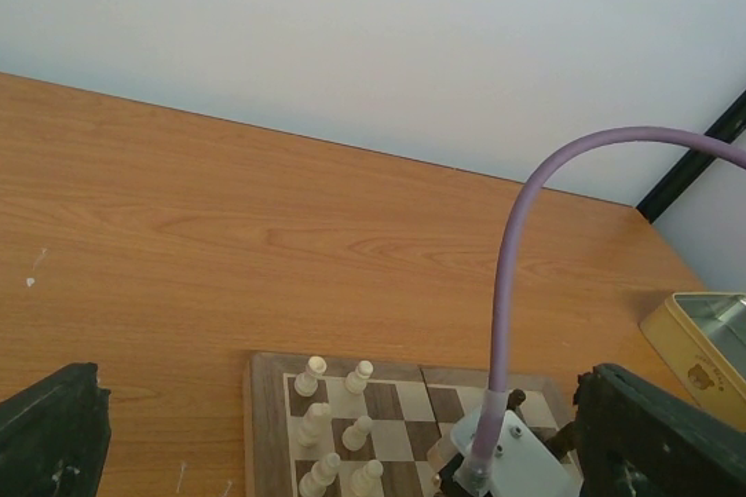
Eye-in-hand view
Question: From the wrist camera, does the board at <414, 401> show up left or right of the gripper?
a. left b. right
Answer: b

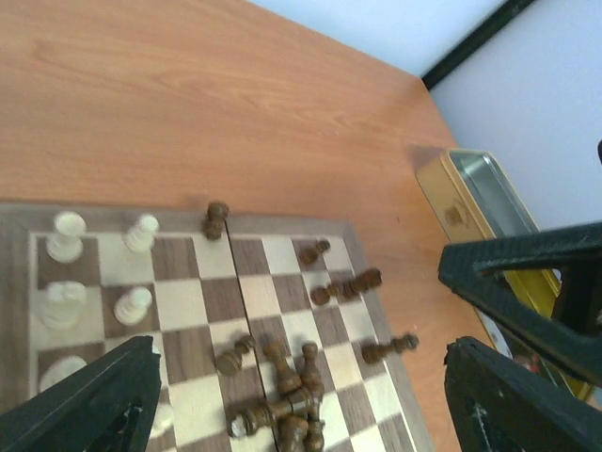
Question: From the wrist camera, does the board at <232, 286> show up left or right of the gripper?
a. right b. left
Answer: b

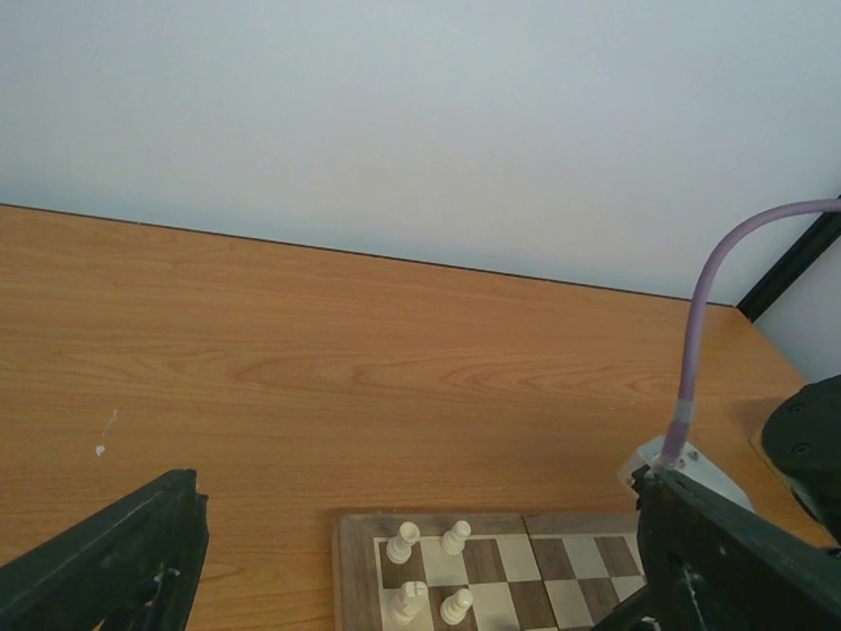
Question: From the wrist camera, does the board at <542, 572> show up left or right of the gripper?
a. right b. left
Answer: a

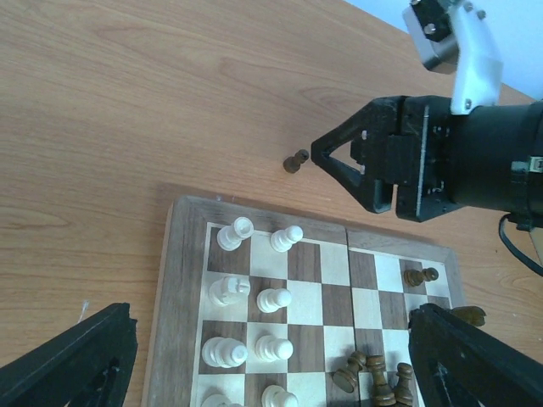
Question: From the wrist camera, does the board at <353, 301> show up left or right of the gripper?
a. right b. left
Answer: a

